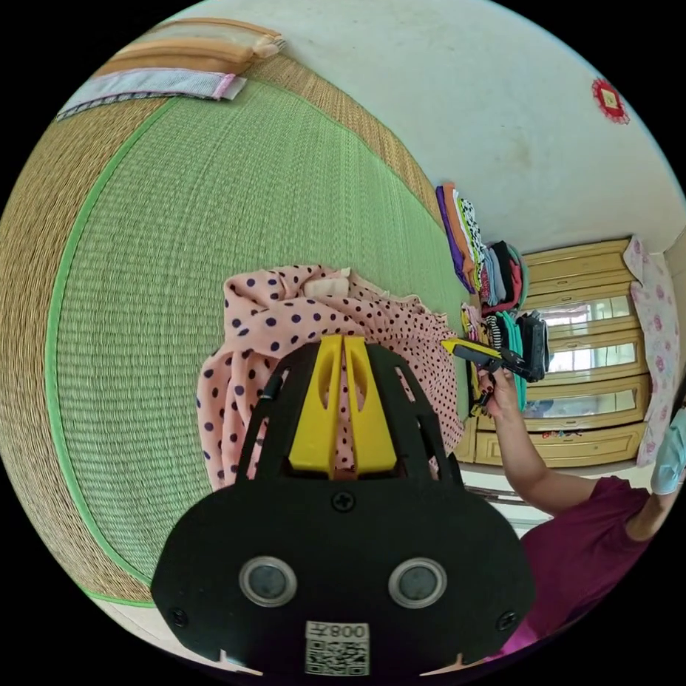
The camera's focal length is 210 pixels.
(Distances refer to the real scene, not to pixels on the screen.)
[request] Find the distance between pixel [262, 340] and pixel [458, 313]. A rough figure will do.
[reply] ~0.94 metres
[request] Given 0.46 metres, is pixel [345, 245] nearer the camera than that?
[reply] yep
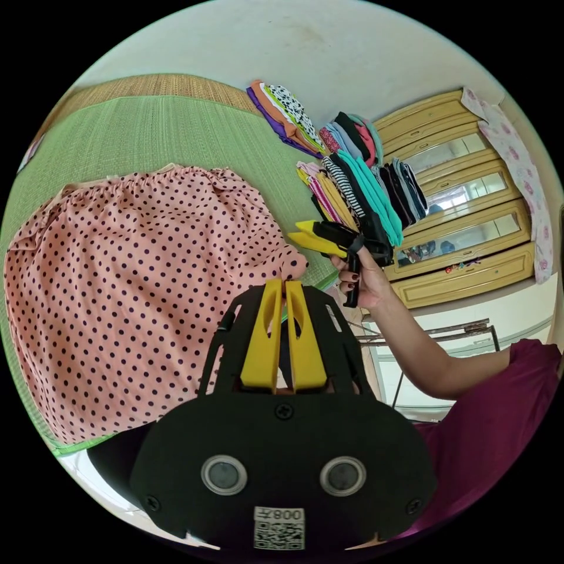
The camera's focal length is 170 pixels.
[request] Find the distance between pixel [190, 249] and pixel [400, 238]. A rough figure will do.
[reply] ~0.66 metres
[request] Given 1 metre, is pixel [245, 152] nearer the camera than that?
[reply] yep
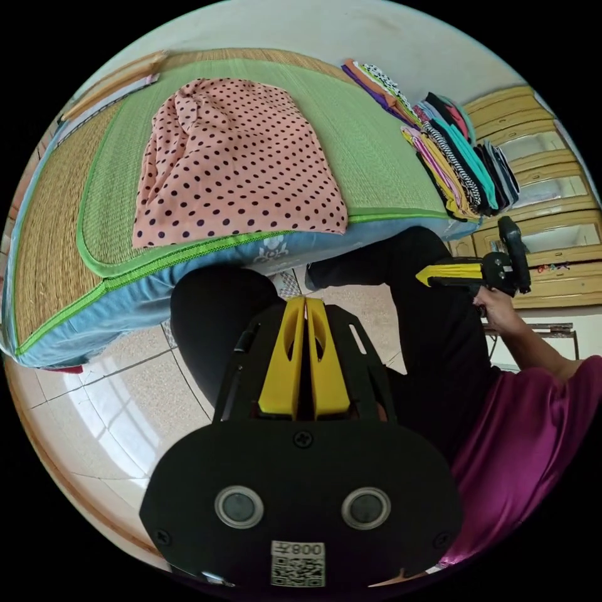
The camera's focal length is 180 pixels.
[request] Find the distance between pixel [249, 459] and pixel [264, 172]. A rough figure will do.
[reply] ~0.33 metres
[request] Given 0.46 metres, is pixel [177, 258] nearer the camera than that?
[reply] yep
